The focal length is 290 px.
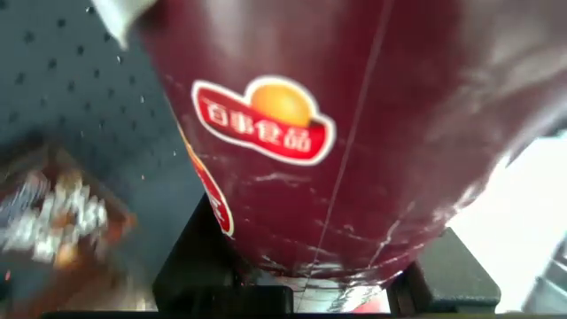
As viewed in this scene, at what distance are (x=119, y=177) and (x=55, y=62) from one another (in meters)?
0.152

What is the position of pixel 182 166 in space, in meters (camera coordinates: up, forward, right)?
(-0.004, 0.397, -0.139)

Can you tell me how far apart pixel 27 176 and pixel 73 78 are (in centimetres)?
9.1

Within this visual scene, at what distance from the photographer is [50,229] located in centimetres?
26.1

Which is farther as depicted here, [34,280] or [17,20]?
[34,280]

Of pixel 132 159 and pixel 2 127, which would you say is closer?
pixel 2 127

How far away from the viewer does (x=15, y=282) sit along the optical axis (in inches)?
11.66

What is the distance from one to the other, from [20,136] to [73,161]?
4.5 centimetres

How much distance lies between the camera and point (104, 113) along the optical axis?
0.950 ft

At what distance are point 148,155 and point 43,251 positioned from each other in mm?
143

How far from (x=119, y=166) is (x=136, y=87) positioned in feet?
0.327

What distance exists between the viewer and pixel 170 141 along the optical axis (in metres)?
0.377

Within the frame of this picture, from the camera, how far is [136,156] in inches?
13.75

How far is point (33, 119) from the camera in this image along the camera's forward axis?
244mm

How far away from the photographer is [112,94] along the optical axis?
285 mm

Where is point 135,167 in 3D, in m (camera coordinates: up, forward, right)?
(-0.006, 0.358, -0.184)

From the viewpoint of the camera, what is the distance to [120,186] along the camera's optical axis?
0.356 meters

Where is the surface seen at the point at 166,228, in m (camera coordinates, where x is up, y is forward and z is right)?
(-0.079, 0.349, -0.142)

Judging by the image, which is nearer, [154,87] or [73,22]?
[73,22]

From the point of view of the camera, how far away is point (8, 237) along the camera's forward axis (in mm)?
237

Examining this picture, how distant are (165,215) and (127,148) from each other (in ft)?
0.304
